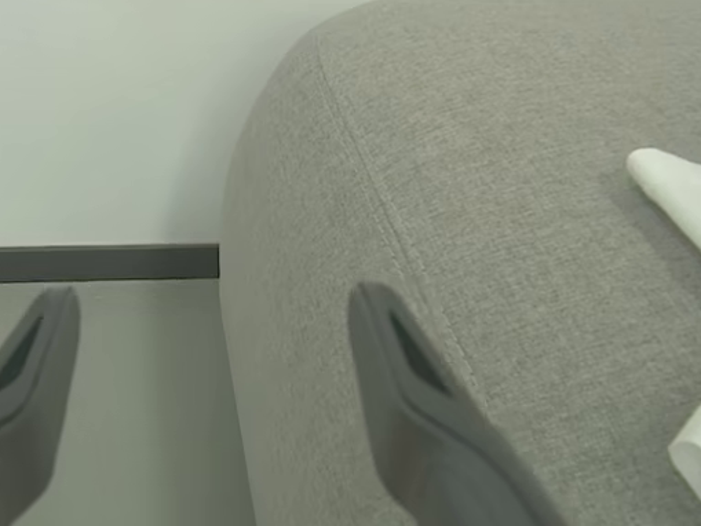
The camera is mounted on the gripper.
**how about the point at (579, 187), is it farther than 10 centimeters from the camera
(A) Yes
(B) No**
(A)

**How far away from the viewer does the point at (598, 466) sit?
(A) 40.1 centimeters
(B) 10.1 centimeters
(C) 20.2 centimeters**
(C)

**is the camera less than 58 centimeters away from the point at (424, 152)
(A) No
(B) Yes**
(B)

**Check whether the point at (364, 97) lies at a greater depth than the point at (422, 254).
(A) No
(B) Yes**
(B)

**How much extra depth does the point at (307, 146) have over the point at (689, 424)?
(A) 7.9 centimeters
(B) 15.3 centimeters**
(B)

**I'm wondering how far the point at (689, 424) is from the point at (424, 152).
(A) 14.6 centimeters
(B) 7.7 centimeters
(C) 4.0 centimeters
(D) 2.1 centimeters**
(A)

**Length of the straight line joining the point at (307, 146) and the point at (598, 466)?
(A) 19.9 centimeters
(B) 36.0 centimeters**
(A)

